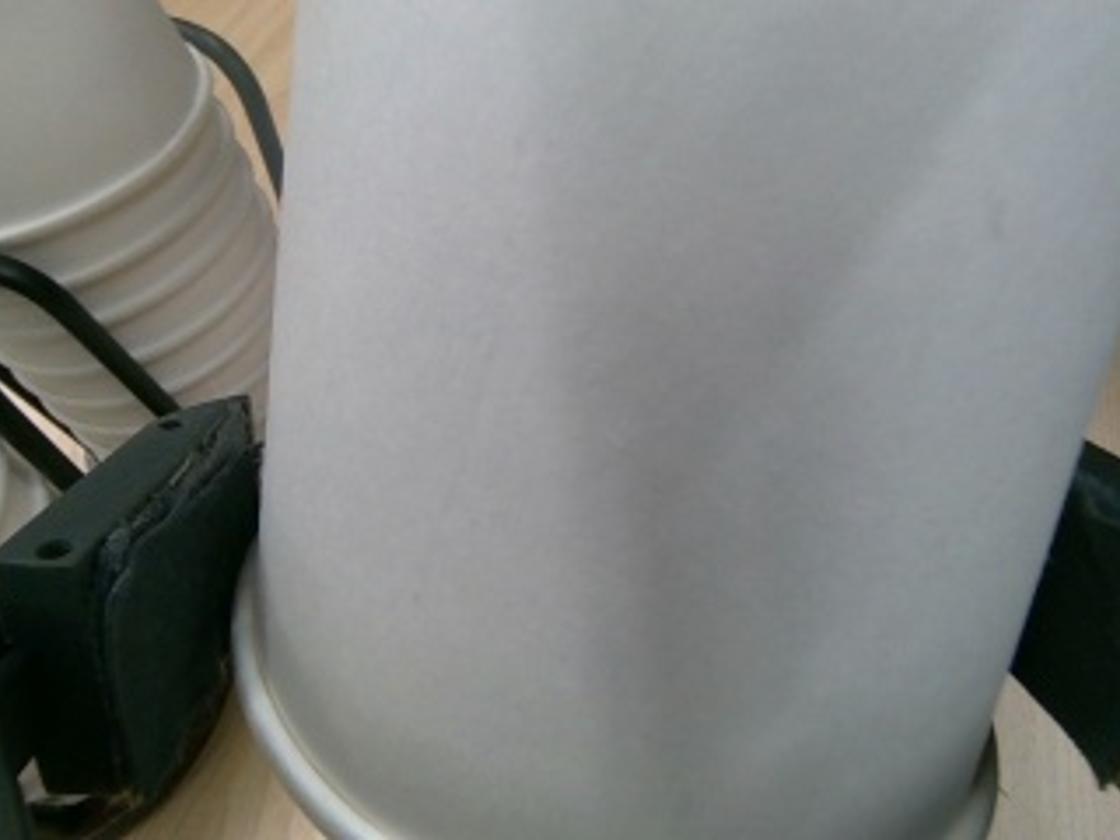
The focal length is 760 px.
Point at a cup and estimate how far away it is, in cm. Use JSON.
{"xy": [677, 404], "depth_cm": 5.1}
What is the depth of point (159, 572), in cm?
7.2
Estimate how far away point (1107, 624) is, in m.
0.071
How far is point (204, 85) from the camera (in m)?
0.188
